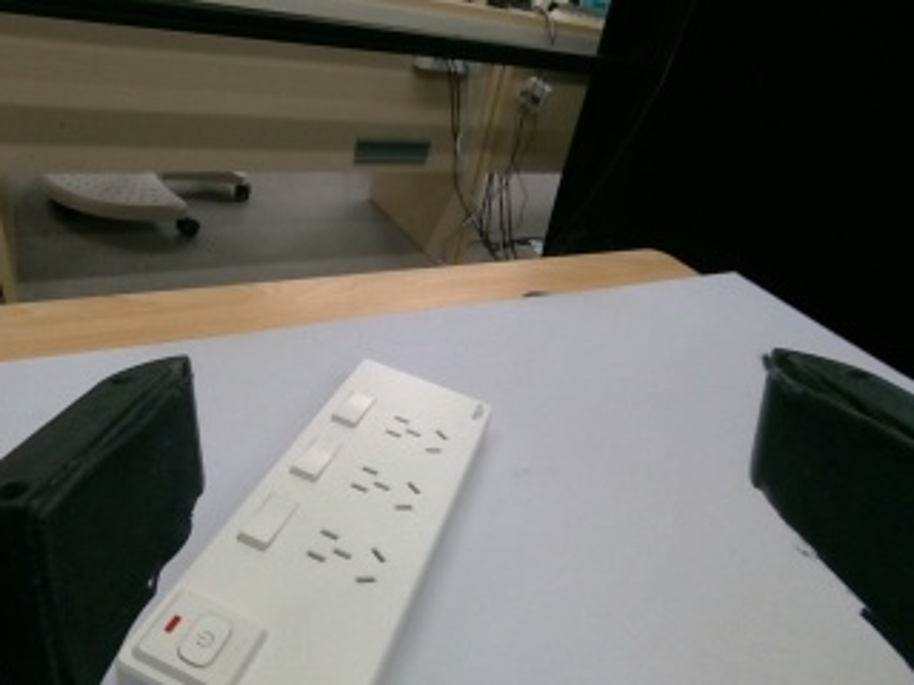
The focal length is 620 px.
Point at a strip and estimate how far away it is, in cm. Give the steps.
Position in the image: (341, 515)
Edges: (251, 494), (401, 622)
Apparent span = √((401 − 251)² + (622 − 494)²) = 197 px
True span ≈ 8.8 cm
Distance = focal length × true span / apparent span = 620 × 8.8 / 197 = 27.7 cm
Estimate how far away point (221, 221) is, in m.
2.01
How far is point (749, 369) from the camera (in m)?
0.51
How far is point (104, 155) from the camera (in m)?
1.36
